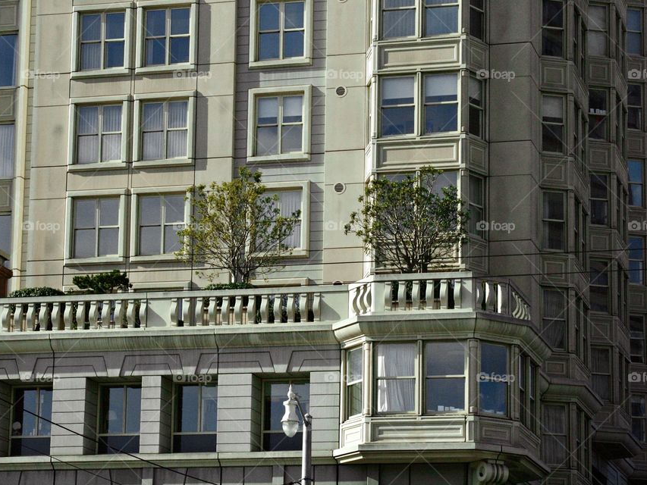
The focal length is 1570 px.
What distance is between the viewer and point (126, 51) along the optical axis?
5406 centimetres

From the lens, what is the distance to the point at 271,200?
50756 mm

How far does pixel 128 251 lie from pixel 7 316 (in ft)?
22.7

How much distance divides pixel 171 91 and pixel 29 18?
6390mm

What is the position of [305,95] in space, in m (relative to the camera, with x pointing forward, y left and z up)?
(52.50, 0.61, 4.93)

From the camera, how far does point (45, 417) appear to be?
150 feet

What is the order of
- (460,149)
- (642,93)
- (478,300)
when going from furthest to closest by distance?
(642,93) → (460,149) → (478,300)

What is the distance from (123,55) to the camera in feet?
178

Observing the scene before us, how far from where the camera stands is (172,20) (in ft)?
178

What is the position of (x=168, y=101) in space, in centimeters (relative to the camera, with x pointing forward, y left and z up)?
(5343, 526, 478)

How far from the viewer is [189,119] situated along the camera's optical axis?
53.0m

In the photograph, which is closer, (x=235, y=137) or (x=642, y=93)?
(x=235, y=137)

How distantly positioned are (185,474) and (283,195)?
11.7 m

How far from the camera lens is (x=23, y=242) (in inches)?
2102

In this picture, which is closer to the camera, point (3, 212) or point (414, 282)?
point (414, 282)

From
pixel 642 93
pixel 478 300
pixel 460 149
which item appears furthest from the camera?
pixel 642 93

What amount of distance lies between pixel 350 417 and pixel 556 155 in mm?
14465

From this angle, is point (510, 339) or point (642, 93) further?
point (642, 93)

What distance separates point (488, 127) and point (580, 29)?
6.71 meters

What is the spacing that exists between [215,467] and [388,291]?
6.86m

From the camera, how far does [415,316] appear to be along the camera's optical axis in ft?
138

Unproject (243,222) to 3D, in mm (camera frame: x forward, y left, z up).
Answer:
(48353, 2473, 618)

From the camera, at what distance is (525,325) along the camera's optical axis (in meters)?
42.8
